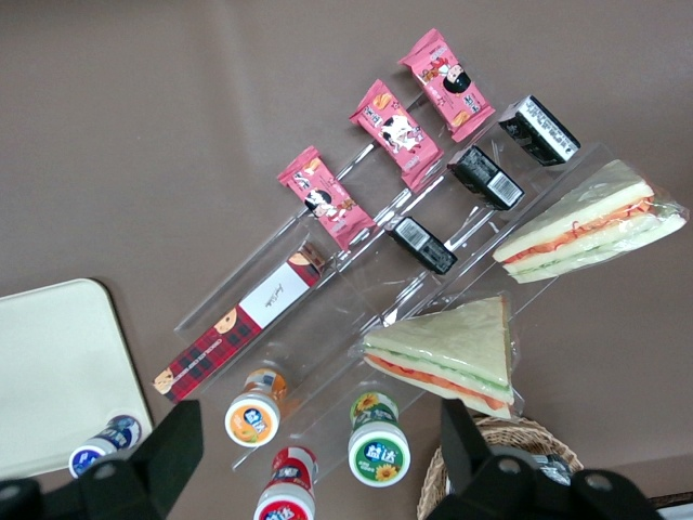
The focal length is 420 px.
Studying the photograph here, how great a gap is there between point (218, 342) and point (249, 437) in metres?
0.112

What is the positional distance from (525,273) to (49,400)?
66.8cm

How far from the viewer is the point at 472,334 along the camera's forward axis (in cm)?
38.0

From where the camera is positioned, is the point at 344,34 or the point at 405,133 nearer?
the point at 405,133

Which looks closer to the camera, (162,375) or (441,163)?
(162,375)

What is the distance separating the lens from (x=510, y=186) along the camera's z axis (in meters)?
0.424

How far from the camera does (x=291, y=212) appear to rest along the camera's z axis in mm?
567

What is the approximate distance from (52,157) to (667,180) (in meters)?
0.835

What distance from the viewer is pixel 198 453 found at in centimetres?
13.5

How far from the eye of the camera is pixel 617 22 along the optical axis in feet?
1.753

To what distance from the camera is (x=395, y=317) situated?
58.3 centimetres

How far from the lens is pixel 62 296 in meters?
0.579

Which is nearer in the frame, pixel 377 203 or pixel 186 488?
pixel 377 203

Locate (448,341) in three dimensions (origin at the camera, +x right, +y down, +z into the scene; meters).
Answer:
(0.088, 0.073, 0.377)

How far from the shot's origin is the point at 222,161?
559 millimetres

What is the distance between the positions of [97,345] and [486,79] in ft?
2.125

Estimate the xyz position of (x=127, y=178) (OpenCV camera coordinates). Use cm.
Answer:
(-30.4, -11.2, 56.3)

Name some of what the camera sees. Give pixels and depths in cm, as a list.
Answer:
- cream tray (53, 368): 59.4 cm
